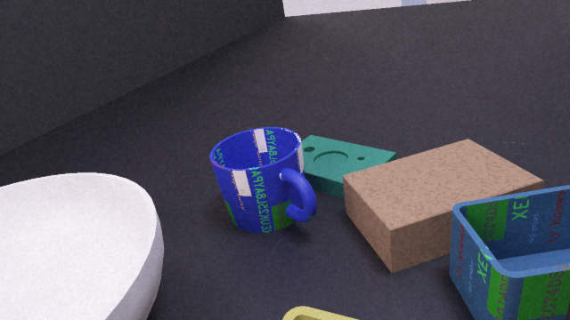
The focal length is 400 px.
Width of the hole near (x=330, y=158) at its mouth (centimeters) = 3.4
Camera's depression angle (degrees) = 28
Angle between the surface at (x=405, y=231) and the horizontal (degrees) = 90
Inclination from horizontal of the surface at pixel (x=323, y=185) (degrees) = 90
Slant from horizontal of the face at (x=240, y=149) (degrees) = 88
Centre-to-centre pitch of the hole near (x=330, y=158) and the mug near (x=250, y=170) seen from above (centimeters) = 7.7
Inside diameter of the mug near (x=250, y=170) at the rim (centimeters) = 7.2
